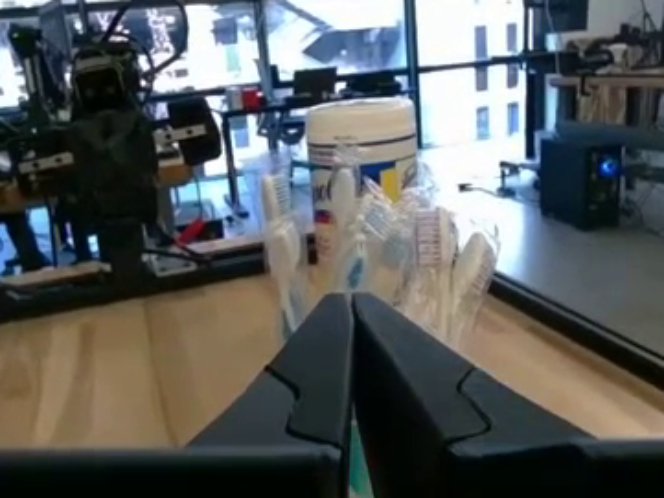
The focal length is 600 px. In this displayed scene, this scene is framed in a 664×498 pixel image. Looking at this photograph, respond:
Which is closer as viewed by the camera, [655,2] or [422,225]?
[422,225]

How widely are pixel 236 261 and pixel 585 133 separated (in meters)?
3.10

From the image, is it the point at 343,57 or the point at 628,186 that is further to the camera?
the point at 343,57

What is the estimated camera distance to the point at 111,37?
1.829 ft

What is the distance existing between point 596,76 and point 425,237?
3.60 metres

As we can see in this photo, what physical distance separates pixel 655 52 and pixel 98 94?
3.82 meters

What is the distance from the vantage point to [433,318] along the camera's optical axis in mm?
296

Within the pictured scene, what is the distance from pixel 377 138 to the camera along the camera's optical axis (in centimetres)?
53.5

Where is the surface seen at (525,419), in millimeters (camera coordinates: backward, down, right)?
(-65, 18, 20)

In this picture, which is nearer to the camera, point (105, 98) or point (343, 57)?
point (105, 98)

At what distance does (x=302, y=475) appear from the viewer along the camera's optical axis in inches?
1.37

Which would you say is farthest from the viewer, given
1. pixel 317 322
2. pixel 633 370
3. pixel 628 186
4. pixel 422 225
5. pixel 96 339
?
pixel 628 186

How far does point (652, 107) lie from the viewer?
347.7 centimetres

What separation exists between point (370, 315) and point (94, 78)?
52.5 cm

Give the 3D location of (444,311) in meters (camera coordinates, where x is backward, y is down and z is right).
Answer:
(-0.297, 0.030, 0.054)

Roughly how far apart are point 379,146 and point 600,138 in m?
3.04

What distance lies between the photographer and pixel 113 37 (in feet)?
1.83

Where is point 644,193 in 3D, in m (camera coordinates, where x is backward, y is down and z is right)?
(-3.416, -0.313, 1.750)

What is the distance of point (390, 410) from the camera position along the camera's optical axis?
0.08 m

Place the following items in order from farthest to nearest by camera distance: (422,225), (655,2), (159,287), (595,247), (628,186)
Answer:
(655,2)
(628,186)
(595,247)
(159,287)
(422,225)

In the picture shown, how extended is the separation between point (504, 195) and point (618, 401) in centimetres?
373.6

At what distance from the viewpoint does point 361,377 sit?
9.3 centimetres

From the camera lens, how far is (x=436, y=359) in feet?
0.26
